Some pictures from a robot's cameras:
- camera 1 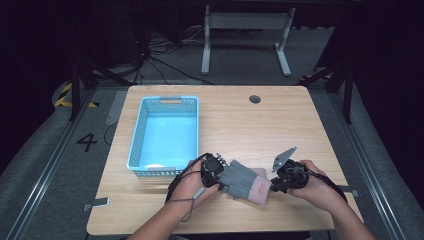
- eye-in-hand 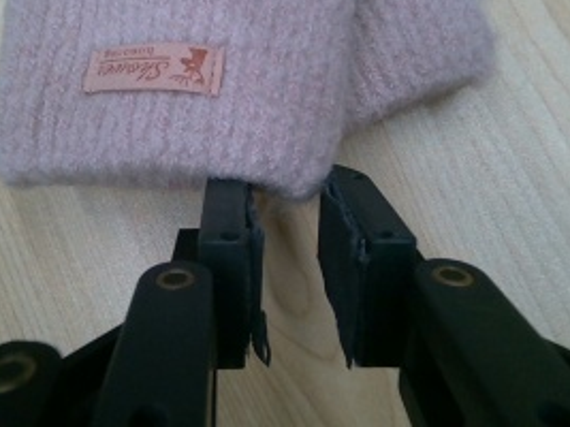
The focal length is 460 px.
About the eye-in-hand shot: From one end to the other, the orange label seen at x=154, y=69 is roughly 3.0 centimeters.
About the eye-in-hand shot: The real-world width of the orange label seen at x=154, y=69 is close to 1.0 centimeters.
